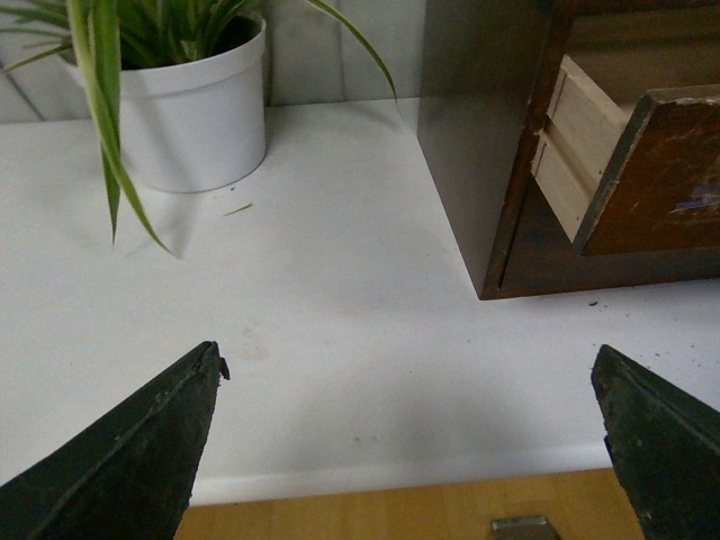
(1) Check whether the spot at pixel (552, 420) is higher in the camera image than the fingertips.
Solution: No.
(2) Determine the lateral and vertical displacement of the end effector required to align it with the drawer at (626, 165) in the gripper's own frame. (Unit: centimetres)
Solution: 8.4cm to the right and 2.2cm up.
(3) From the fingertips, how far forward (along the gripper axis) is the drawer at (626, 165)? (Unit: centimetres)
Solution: 7.7cm.
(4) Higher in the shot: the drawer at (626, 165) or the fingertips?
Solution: The drawer at (626, 165).
